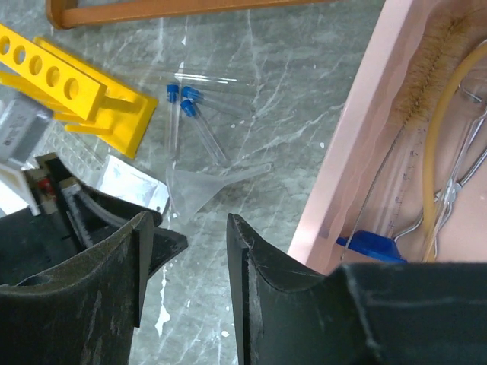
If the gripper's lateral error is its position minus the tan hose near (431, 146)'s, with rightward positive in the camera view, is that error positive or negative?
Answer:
negative
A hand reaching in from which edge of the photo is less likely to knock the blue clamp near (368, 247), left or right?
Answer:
left
